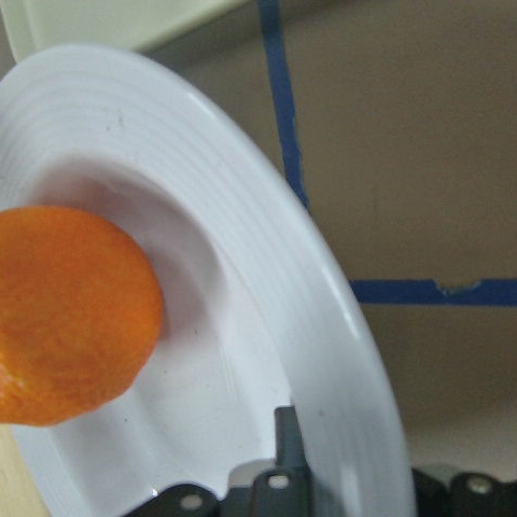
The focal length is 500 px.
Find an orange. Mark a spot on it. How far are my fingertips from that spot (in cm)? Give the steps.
Where the fingertips would meet: pixel (308, 438), depth ≈ 16.0 cm
Orange: pixel (45, 302), depth ≈ 12.9 cm
Forward = object depth - fingertip depth = 12.9 - 16.0 = -3.1 cm
Right of the fingertips ≈ -7.0 cm
Down from the fingertips ≈ -4.6 cm
Straight-line distance = √(forward² + right² + down²) = √((-3.1)² + (-7.0)² + (-4.6)²) = 8.9 cm
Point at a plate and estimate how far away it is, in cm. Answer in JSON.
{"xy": [91, 128], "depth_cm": 12.9}
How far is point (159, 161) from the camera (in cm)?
11.5
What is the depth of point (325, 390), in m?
0.102
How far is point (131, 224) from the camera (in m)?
0.156
